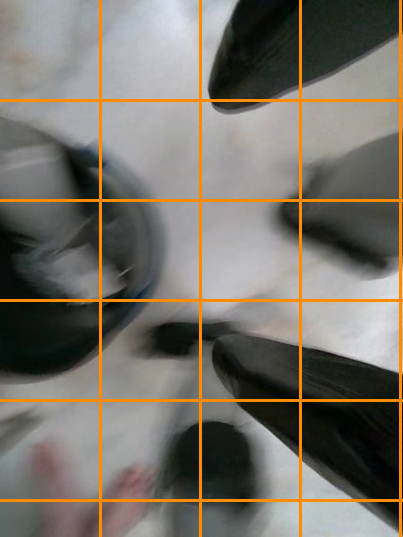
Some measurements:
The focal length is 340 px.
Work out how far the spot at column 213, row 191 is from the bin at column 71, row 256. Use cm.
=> 28
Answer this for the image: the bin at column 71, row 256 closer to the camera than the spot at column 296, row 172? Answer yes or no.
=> Yes
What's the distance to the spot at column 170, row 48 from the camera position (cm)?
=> 61
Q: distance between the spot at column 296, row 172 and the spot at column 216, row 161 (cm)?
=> 15
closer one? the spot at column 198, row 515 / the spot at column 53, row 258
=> spot at column 198, row 515
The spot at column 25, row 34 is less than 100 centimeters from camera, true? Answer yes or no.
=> Yes
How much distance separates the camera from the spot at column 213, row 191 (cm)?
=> 64
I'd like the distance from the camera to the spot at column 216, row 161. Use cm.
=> 63
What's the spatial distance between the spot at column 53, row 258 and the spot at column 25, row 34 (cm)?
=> 41
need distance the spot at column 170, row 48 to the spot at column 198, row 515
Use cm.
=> 69
